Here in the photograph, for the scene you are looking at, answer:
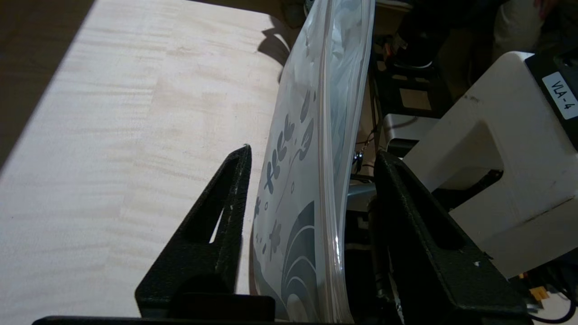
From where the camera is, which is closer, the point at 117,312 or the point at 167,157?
the point at 117,312

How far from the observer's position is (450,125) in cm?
31.8

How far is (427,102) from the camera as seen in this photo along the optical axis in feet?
1.771

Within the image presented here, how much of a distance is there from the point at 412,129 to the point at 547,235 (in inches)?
10.67

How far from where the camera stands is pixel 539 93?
0.216 meters

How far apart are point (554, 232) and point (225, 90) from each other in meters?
0.304

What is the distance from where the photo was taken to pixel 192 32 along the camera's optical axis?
11.93 inches

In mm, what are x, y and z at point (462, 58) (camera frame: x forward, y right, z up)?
(1525, 900, 575)

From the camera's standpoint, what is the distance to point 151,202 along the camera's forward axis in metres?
0.207

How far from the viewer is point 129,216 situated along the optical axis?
0.653ft

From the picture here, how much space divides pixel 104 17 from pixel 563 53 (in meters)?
0.399

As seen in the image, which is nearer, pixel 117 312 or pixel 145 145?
pixel 117 312

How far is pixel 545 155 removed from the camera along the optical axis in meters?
0.208

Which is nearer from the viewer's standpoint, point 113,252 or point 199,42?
point 113,252

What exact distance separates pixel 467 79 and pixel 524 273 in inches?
55.10

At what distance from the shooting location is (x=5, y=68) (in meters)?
0.237

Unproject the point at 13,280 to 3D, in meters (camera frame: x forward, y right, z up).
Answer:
(0.168, -0.161, -0.065)

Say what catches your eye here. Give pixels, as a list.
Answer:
- printed bag (307, 158)
